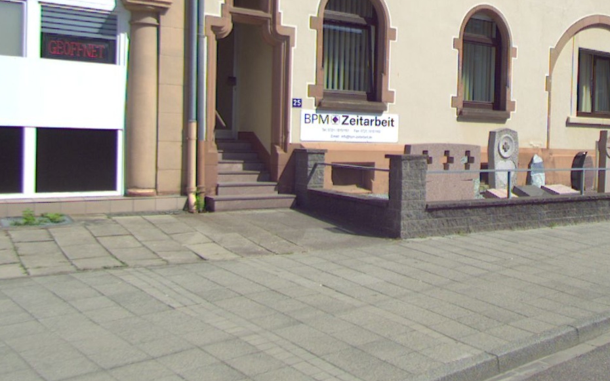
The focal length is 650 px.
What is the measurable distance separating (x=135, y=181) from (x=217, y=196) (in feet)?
3.78

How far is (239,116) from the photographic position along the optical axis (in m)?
10.6

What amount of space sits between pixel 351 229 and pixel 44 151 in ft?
14.1

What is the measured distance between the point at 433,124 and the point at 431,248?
16.2 ft

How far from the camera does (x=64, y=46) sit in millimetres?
9420

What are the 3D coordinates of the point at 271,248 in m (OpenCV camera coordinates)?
(-0.35, 0.62, 7.51)

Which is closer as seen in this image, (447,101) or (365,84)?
(365,84)

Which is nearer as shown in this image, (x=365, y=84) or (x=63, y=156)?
(x=63, y=156)

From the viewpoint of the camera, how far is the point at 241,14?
10.3 m

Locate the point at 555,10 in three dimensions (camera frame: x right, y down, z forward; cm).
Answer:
(550, -379, 1349)

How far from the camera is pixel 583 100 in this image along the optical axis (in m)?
15.0

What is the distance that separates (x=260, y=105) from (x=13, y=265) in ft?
15.7

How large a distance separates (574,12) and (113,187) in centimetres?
1036

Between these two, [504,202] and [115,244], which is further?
[504,202]

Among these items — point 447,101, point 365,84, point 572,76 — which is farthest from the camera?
point 572,76

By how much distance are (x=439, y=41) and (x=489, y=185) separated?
128 inches

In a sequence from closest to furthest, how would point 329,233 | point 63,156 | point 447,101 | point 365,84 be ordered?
point 329,233 < point 63,156 < point 365,84 < point 447,101

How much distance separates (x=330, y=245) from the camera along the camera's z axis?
7.74 metres

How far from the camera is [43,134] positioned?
932 centimetres

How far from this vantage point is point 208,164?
35.4ft

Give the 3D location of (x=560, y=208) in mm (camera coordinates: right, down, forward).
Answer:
(3954, 280, 9655)

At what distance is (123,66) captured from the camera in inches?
375

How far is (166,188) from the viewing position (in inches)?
390
